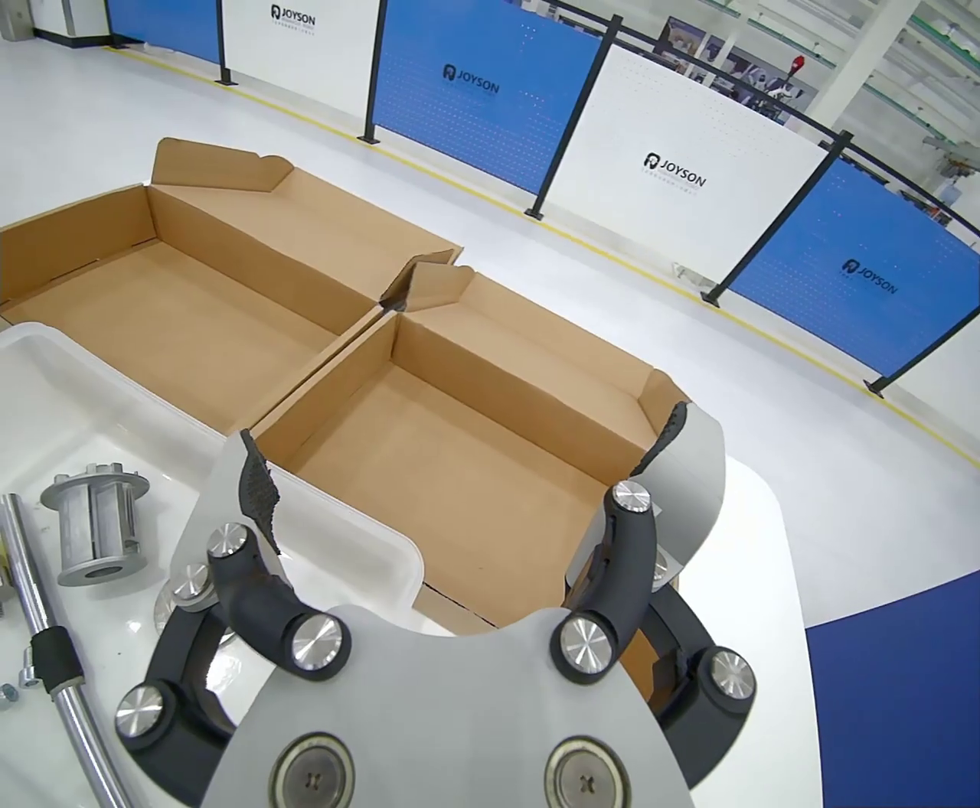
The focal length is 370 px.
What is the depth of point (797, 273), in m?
2.39
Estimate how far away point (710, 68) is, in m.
2.01
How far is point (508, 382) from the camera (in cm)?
37.9
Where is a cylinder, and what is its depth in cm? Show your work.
Position in the image: (96, 529)
Endpoints: (88, 466), (113, 579)
Span in the image = sqrt((113 - 88)^2 + (579 - 466)^2) = 116 px
Physical span ≈ 7.2 cm
Depth = focal length * physical span / span in the image = 370 * 7.2 / 116 = 23.0 cm
